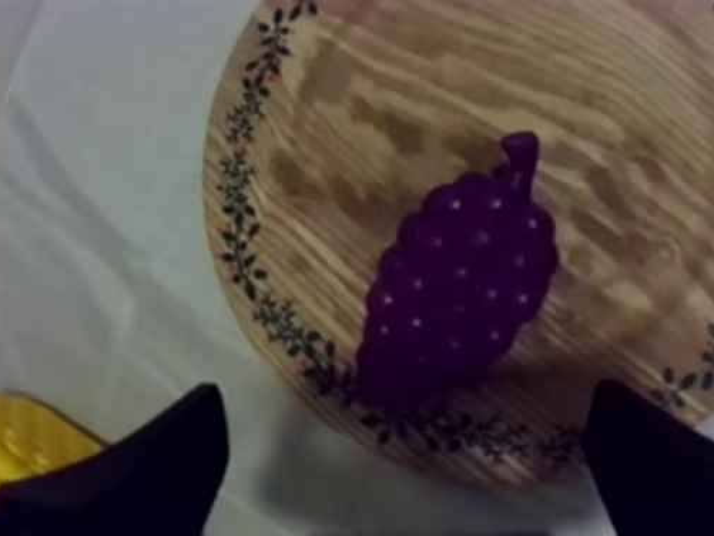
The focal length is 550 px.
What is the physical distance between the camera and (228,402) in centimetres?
31.2

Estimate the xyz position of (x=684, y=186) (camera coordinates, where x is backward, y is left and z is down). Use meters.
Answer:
(-0.234, -0.160, -0.041)

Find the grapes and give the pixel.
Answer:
(459, 278)

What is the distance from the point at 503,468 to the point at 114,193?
294 mm

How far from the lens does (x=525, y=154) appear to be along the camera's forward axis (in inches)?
10.21

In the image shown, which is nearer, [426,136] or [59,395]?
[426,136]

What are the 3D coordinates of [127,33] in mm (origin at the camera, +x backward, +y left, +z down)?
(-351, 170, -170)

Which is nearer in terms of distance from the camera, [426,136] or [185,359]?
[426,136]

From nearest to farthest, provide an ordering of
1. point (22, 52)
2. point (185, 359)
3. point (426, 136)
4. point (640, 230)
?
point (640, 230) < point (426, 136) < point (185, 359) < point (22, 52)

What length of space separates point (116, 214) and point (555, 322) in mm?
279

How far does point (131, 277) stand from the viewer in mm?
337

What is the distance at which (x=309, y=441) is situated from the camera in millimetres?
295

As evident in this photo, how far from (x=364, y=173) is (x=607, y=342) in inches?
6.00

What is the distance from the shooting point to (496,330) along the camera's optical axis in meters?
0.241

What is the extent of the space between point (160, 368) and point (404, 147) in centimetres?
20.0

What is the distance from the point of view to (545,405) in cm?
25.4

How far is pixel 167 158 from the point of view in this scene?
0.331 metres

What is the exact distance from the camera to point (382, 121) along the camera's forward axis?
0.289 m
